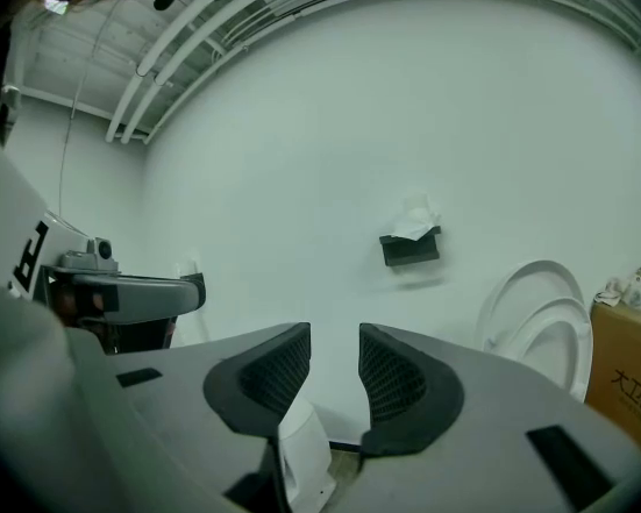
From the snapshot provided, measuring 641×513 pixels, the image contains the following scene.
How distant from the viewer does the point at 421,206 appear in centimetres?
49.7

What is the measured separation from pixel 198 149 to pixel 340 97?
93.9 cm

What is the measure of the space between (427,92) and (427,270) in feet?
2.194

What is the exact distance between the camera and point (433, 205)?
1.601 feet

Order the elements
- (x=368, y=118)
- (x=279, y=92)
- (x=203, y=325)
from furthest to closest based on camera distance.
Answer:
(x=203, y=325) > (x=279, y=92) > (x=368, y=118)

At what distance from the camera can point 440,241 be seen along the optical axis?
0.492 m

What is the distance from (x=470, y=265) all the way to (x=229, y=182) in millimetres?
1081

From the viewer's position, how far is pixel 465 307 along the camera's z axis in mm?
475

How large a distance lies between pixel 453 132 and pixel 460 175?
164 millimetres

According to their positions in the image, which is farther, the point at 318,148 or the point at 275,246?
the point at 275,246

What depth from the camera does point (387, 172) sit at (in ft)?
1.735

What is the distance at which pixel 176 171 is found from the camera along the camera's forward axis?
3.327ft

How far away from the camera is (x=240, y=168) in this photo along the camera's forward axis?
76.0 cm

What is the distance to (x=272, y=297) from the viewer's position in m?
0.746

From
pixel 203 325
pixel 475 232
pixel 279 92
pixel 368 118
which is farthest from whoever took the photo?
pixel 203 325

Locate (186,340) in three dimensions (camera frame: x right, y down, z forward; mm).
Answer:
(-1000, 639, 1101)

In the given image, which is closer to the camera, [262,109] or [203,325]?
[262,109]

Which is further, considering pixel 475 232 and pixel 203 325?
pixel 203 325

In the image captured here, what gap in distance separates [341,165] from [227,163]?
2.039 ft

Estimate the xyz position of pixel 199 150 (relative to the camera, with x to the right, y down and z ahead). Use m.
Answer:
(-0.784, -0.654, 0.891)

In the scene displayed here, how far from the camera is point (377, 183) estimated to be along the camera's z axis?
1.791ft

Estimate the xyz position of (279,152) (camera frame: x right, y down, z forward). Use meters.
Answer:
(-0.180, -0.439, 0.671)

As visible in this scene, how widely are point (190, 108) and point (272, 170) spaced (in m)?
1.207
